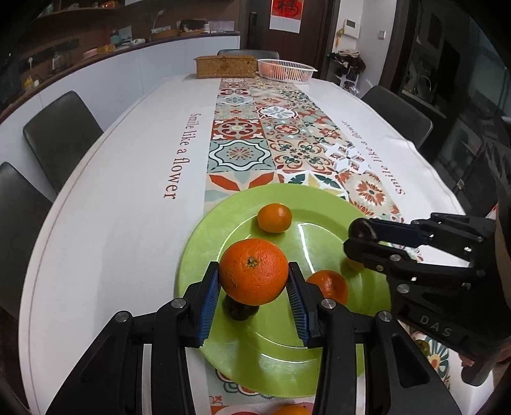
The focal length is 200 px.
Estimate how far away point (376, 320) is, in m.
0.062
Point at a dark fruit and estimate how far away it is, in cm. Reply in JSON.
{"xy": [240, 309], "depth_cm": 13.8}
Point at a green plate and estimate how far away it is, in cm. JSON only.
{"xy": [323, 230], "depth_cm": 21.2}
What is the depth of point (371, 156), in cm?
34.3
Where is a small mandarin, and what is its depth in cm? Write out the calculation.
Position in the image: (274, 218)
Endpoints: (256, 218), (292, 218)
Apparent size = 292 - 256 = 36 px
Actual size ≈ 3.5 cm
Distance = focal length · actual size / apparent size = 200 · 3.5 / 36 = 19.4 cm
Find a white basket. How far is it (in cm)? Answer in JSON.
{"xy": [286, 69], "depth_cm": 62.7}
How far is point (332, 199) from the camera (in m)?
0.225
